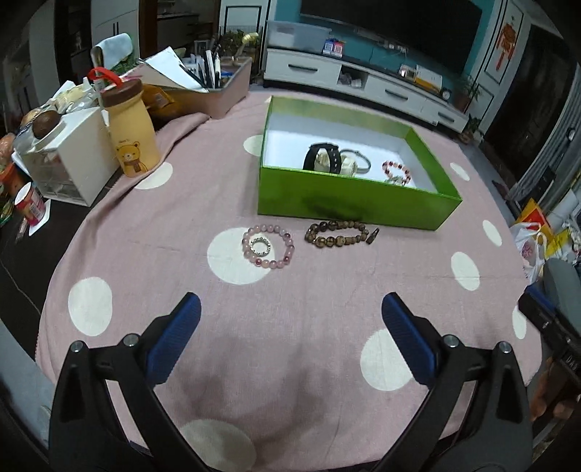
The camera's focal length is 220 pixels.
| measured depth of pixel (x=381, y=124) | 0.366 metres. |
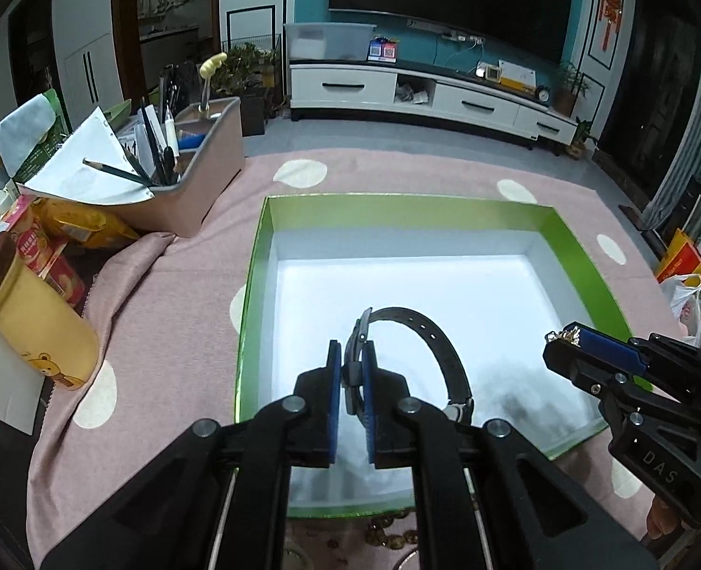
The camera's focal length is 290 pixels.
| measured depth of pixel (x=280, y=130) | 1.450 metres. |
